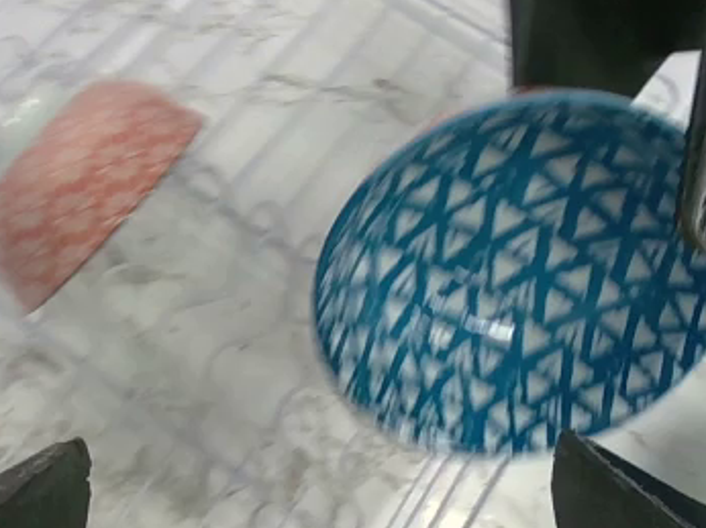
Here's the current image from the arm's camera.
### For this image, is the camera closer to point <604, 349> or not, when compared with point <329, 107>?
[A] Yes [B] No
A

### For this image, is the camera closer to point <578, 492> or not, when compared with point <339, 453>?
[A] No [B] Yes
B

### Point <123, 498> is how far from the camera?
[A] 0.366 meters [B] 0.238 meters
A

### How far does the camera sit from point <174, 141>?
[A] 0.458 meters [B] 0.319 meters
B

